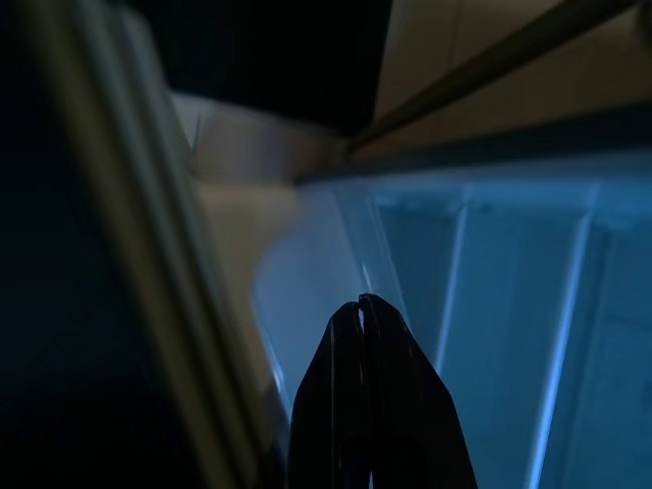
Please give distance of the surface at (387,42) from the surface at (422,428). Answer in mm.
1025 mm
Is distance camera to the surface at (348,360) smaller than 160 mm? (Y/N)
Y
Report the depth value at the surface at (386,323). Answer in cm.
8.9 cm
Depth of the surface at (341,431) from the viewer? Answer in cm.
6.8 cm
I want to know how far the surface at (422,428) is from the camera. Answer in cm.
6.8 cm
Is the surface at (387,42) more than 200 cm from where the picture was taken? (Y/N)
N
